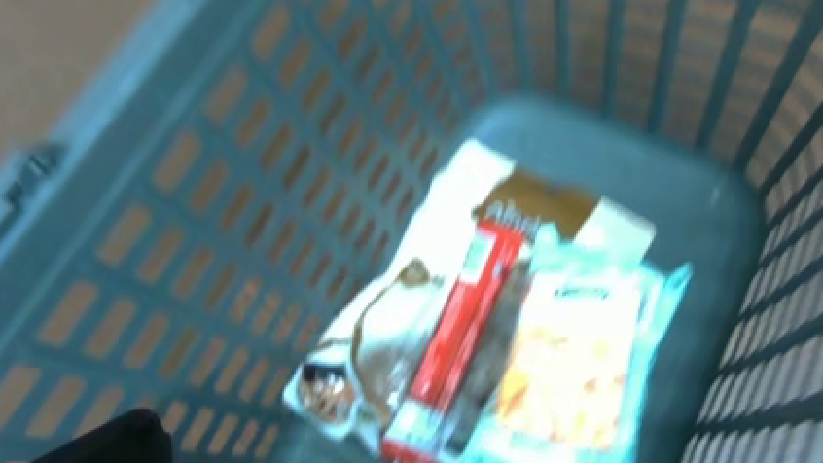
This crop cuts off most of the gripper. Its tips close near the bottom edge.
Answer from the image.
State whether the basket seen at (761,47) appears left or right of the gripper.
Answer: right
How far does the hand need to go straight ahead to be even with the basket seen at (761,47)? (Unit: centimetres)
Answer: roughly 27.6 centimeters
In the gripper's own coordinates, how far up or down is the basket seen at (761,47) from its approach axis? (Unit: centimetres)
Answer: up 0.7 centimeters
